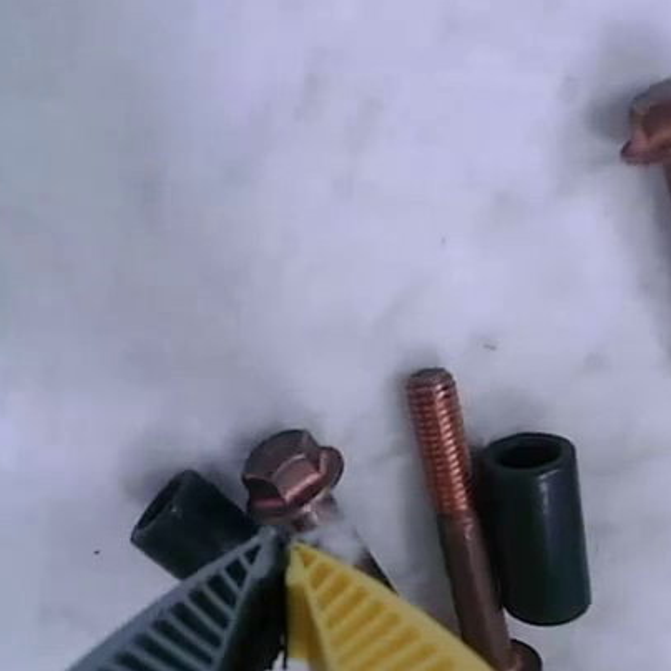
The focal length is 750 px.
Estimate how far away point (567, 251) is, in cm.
13.7
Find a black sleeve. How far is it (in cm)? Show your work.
Position in the image: (185, 522)
Endpoints: (159, 564), (224, 494)
Size in the image = √((224 - 159)² + (564 - 494)²) = 96 px
Real size ≈ 1.7 cm
Distance from the camera = focal length × real size / size in the image = 750 × 1.7 / 96 = 13.3 cm
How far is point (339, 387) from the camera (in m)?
0.144
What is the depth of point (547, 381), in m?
0.145
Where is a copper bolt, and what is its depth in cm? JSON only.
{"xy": [293, 472], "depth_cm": 13.4}
